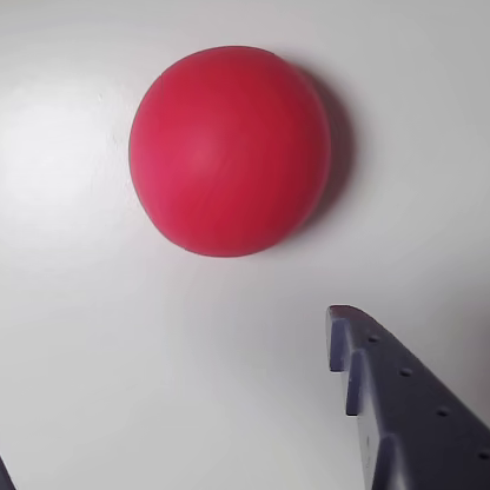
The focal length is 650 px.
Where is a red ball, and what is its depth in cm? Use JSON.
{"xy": [230, 143], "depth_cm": 16.1}
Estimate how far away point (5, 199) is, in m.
0.213
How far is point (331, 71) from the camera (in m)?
0.212
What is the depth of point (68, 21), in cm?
21.3
